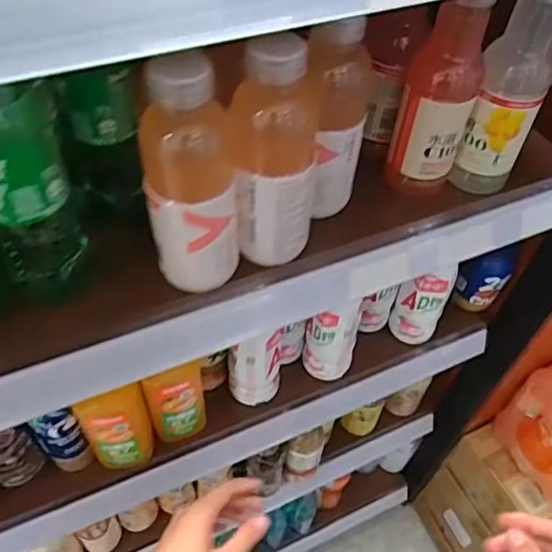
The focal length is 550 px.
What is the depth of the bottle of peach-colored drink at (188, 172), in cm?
38.7
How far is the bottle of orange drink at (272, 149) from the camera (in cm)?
41.4
